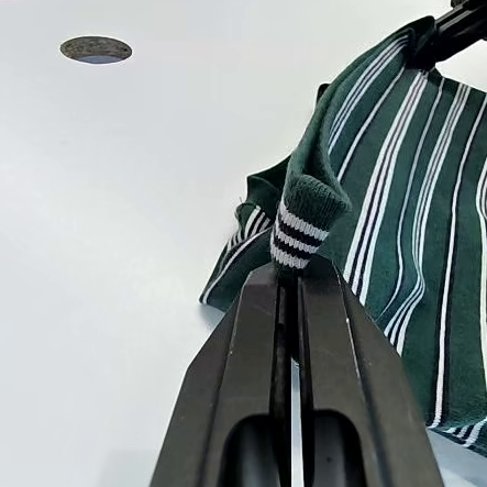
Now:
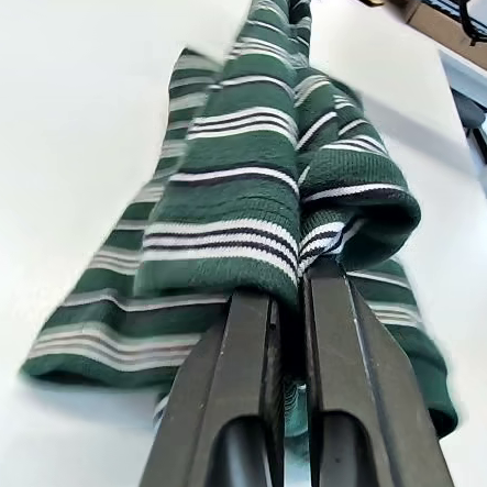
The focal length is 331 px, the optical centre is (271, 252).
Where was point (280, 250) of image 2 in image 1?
moved
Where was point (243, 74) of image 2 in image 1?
moved
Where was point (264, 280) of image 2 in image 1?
moved
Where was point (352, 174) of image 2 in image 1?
moved
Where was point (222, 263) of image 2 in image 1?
moved
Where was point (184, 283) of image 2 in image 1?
moved
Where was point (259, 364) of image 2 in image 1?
on the gripper
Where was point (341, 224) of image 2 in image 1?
moved
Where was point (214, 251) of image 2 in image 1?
moved
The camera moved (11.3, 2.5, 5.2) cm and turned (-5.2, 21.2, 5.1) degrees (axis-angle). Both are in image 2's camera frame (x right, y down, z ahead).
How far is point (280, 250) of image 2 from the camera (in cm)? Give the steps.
Same point in image 1: it moved, so can't triangulate
Depth ≈ 7.9 cm
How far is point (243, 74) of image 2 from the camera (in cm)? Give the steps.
Same point in image 1: it moved, so can't triangulate
Depth ≈ 12.8 cm
